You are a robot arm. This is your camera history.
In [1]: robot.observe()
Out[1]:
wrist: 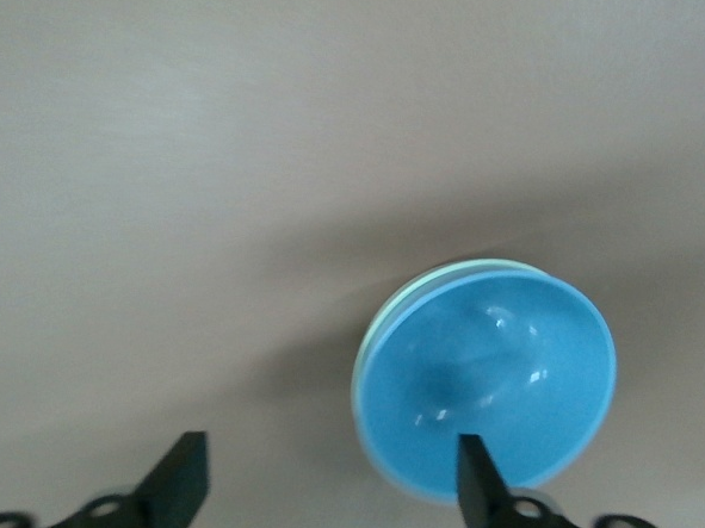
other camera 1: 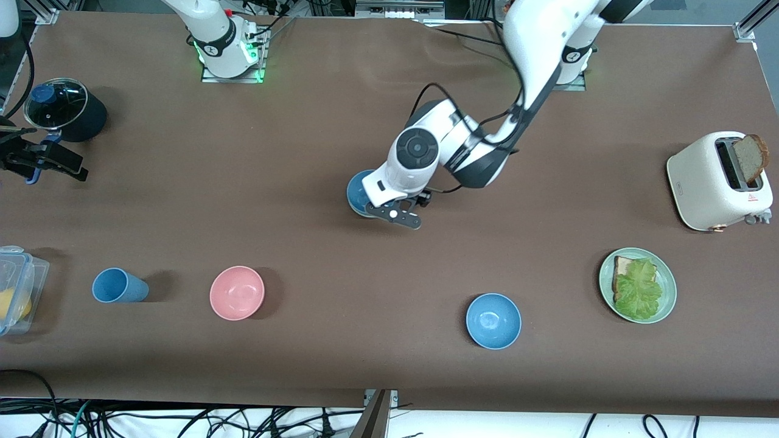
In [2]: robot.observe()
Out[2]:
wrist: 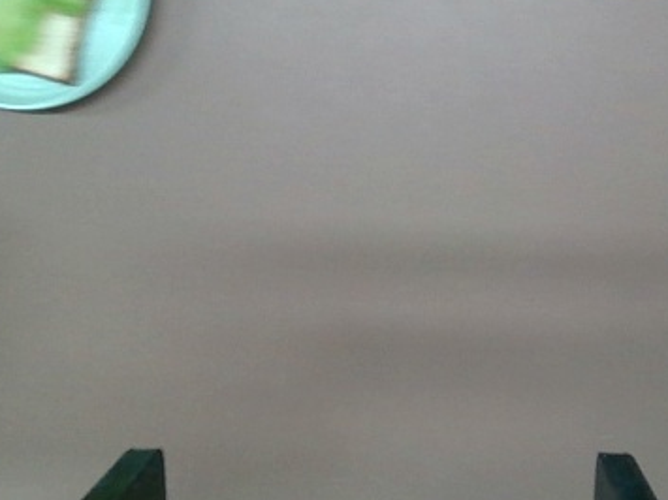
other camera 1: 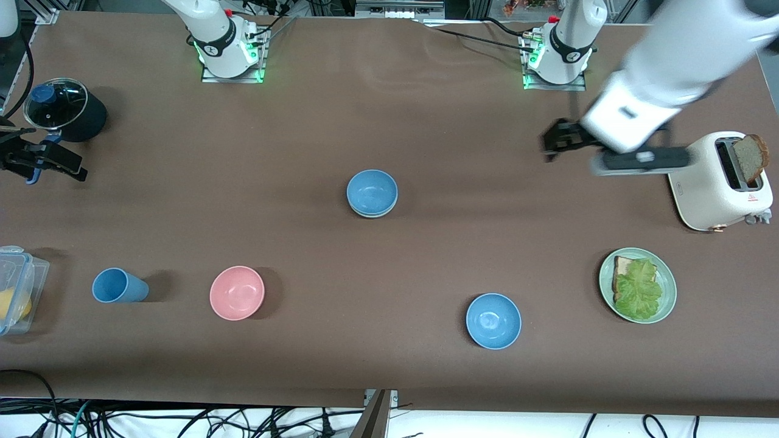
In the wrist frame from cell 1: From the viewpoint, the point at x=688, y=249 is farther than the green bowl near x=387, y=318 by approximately 1.9 inches.
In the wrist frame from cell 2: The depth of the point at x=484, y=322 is 23.8 inches.
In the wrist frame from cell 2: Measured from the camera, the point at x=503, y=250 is 23.2 inches away.
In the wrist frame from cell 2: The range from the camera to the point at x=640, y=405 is 23.8 inches.
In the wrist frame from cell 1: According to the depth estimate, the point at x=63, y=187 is 9.9 inches from the camera.
